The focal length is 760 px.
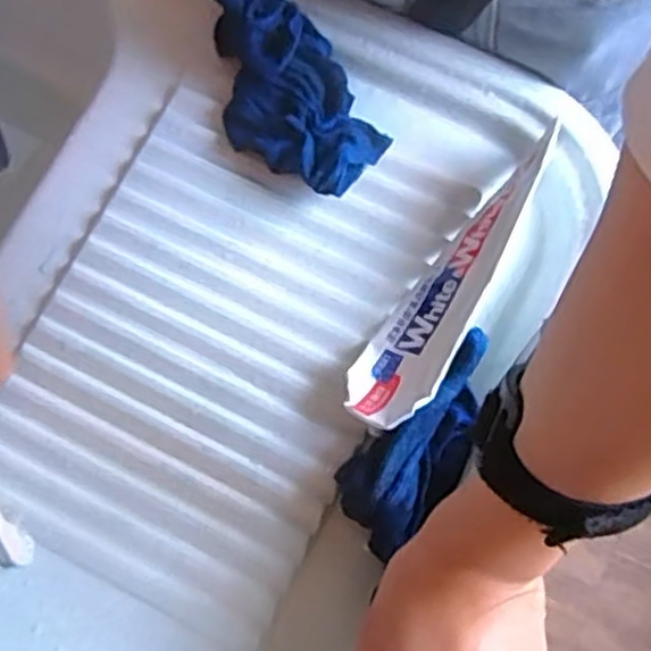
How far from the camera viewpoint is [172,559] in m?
0.403

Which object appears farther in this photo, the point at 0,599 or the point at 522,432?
the point at 0,599

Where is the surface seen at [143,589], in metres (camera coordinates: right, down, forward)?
(-0.099, 0.144, 0.399)

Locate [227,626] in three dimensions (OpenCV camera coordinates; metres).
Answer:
(-0.052, 0.162, 0.395)

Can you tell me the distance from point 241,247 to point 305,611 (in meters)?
0.212

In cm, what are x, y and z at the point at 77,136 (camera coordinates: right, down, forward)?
(-15.6, -11.8, 47.7)

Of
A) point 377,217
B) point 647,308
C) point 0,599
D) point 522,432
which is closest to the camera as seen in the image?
point 647,308

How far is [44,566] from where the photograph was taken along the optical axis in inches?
15.73

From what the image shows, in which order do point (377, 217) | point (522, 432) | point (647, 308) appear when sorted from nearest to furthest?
point (647, 308), point (522, 432), point (377, 217)

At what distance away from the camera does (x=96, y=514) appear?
1.328ft

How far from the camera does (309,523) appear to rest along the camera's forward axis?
0.414 m

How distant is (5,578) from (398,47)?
0.387 meters

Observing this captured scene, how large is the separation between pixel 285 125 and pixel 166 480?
21.7 cm

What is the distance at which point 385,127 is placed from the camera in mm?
490

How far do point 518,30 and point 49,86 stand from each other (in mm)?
390

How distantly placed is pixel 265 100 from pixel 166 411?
19.5 centimetres

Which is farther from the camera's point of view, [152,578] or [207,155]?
[207,155]

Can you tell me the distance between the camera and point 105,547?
0.402m

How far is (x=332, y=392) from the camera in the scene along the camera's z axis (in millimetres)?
437

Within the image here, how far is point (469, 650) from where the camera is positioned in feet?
1.041

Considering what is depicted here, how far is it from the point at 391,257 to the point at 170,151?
14.9 centimetres

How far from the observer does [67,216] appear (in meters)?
0.462
